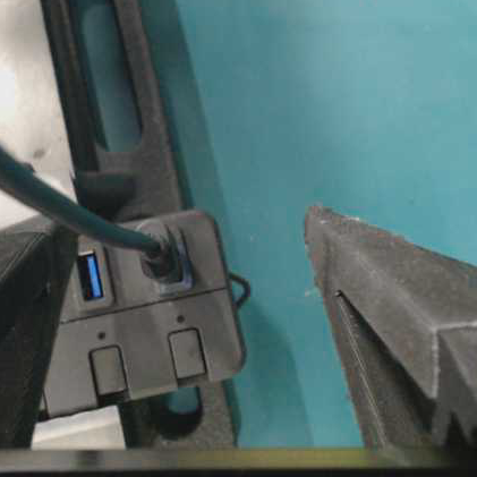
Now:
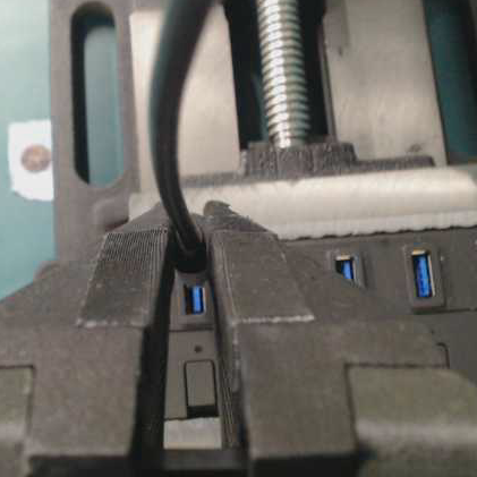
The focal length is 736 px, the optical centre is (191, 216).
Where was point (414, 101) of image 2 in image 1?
[35, 103]
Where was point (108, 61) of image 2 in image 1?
out of view
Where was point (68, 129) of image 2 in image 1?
out of view
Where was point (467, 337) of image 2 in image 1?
[60, 351]
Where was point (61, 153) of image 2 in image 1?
out of view
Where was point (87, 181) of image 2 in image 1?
out of view
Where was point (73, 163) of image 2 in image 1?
out of view
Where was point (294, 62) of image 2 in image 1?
out of view
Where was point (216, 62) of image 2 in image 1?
out of view
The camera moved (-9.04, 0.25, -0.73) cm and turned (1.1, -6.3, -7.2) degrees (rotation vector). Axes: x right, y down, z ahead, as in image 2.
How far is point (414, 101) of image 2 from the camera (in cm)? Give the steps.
In image 1: (35, 103)
Lens distortion: small
Without the rotation = (35, 103) rotated by (-1.1, 6.3, 7.2) degrees = (132, 106)
Disparity in x = 132 - 414 = -282 px
Pixels from centre = 132 - 191 = -59 px
Depth = (focal length * move right - pixels from centre * move ahead) / disparity = (736 * (-9.04) - (-59) * (-0.73)) / (-282) = (-6653.44 - 43.07) / (-282) = -6696.51 / (-282) = 23.7 cm
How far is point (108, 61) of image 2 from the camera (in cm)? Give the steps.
In image 1: out of view, so can't triangulate
Depth by eye ≈ 27.7 cm
